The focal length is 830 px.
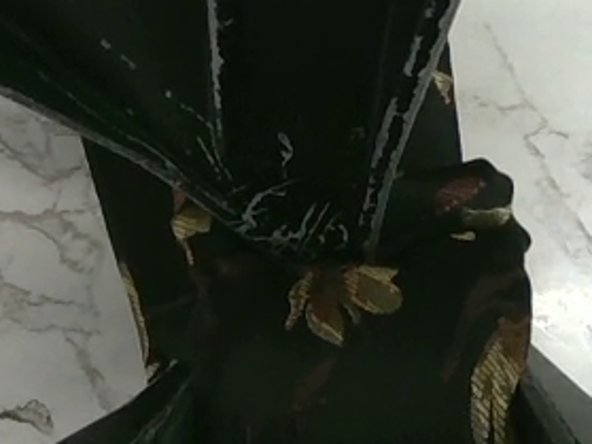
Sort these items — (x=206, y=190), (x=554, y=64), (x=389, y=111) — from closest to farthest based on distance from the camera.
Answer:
(x=389, y=111), (x=206, y=190), (x=554, y=64)

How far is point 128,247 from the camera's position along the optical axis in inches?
6.02

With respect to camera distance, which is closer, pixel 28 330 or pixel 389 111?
pixel 389 111

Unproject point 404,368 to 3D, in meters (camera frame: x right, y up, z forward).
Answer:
(0.015, -0.020, 0.112)

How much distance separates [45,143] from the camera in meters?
0.167

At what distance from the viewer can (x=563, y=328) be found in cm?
16.0

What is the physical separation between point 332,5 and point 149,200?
0.214 ft

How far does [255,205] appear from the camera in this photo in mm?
126

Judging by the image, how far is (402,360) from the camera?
11.2 centimetres

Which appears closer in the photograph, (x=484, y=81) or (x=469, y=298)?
(x=469, y=298)

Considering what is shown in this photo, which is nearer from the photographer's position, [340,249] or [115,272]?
[340,249]

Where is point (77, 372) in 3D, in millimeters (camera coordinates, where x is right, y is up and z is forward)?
(-44, -31, 173)

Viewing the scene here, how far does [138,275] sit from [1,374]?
46 millimetres

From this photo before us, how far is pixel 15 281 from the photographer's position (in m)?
0.172

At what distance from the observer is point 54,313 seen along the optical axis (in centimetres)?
17.2

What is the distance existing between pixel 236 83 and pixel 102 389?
0.091m

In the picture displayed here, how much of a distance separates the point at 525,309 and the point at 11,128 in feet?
0.346

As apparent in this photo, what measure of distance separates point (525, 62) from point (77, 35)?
0.280 feet

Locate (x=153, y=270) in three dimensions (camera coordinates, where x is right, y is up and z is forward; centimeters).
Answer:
(-2.5, -0.9, 15.1)

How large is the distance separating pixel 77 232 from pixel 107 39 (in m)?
0.071

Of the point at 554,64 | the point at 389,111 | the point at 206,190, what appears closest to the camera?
the point at 389,111

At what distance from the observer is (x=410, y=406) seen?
10.9cm

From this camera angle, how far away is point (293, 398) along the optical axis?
111mm
